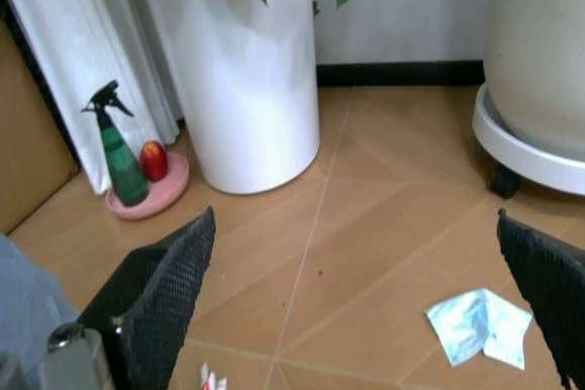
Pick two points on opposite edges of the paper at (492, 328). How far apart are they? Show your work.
Actual size: about 14.1 cm
Endpoints: (433, 326), (526, 330)
Size in the image = sqrt((526 - 433)^2 + (330 - 326)^2) = 93 px
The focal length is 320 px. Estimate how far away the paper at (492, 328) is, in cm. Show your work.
Depth = focal length * actual size / size in the image = 320 * 14.1 / 93 = 48.5 cm
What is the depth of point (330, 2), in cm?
108.1
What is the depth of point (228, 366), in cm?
54.3
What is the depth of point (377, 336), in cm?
54.3
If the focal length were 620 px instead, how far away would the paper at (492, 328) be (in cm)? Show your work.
Depth = focal length * actual size / size in the image = 620 * 14.1 / 93 = 94.0 cm
